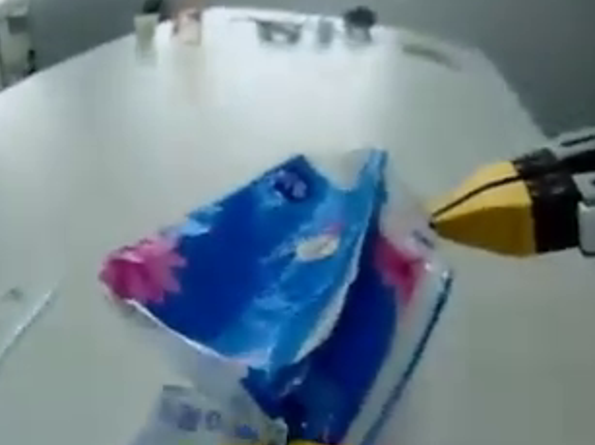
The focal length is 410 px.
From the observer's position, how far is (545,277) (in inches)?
15.33

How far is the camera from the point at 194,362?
11.6 centimetres

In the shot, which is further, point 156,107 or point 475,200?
point 156,107

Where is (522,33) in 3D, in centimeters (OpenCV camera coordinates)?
(115.3, -98.5, 171.7)

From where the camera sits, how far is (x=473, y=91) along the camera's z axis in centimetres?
91.4

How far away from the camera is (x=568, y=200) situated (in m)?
0.137

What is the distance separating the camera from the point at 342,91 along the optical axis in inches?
29.79

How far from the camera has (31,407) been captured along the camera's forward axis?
221mm

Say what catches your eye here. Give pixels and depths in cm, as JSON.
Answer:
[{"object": "blue plastic tissue pack", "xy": [274, 283], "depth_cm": 14.3}]

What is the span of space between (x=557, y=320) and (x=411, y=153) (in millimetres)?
315

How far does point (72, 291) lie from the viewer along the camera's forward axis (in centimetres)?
31.2

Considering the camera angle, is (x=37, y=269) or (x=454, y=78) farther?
(x=454, y=78)

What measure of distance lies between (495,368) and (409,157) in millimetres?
340

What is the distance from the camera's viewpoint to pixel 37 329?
275 millimetres

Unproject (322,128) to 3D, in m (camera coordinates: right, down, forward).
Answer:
(0.039, -0.141, 0.607)

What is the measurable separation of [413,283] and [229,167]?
0.367 m

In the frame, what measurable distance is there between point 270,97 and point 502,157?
0.407 metres

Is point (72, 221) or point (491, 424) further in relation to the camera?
point (72, 221)
